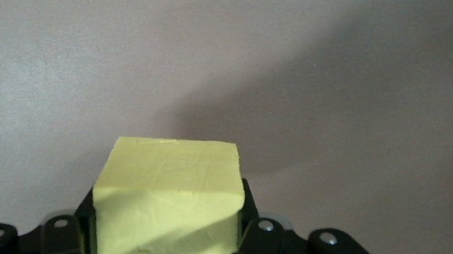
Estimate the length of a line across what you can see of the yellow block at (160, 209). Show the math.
Real span ≈ 5.6 cm
Endpoints: (95, 208), (238, 211)
Apparent span = √((238 − 95)² + (211 − 208)²) = 143 px
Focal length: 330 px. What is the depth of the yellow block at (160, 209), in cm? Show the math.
Distance = focal length × real span / apparent span = 330 × 5.6 / 143 = 12.9 cm
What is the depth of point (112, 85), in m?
0.238
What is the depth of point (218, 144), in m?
0.164
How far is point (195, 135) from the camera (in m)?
0.246
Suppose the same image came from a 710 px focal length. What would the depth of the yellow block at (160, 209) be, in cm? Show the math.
Distance = focal length × real span / apparent span = 710 × 5.6 / 143 = 27.8 cm
